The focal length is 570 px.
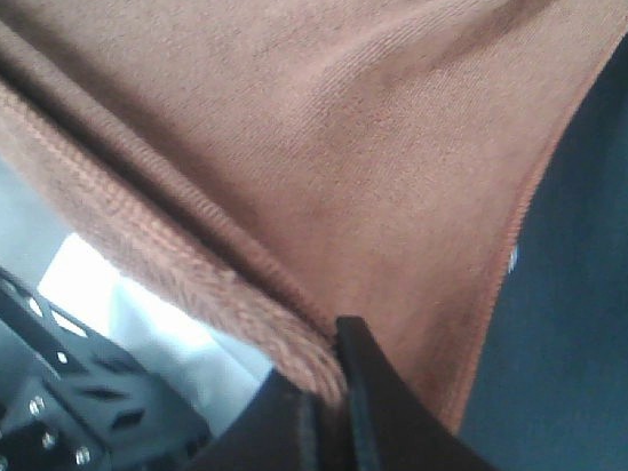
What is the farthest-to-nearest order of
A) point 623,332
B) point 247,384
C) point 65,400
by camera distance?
point 247,384
point 65,400
point 623,332

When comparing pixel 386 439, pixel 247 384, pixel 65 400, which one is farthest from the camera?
pixel 247 384

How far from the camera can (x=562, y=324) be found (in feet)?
1.03

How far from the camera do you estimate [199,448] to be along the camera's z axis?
0.58 meters

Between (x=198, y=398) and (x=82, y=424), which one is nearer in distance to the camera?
(x=82, y=424)

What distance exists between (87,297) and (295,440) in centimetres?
62.3

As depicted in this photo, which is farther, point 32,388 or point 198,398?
point 198,398

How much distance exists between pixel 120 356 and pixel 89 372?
3.86 inches

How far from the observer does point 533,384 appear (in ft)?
1.06

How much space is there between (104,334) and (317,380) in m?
0.60

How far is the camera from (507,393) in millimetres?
329

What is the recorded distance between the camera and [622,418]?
309 mm

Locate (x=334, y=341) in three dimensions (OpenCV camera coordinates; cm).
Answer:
(0.4, 1.9, 10.6)

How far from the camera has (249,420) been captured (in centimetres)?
8.6

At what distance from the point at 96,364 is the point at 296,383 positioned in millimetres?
498

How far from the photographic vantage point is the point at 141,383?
21.83 inches

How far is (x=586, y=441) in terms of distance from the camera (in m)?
0.32

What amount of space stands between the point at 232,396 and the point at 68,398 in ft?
0.68

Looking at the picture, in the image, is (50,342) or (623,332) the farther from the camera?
(50,342)

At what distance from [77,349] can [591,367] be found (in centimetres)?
43.0

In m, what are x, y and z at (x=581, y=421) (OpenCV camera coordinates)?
(0.146, 0.101, 0.317)

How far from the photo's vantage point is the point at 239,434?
82 millimetres

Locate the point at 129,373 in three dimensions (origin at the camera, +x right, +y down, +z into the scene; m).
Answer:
(-0.178, 0.133, 0.567)
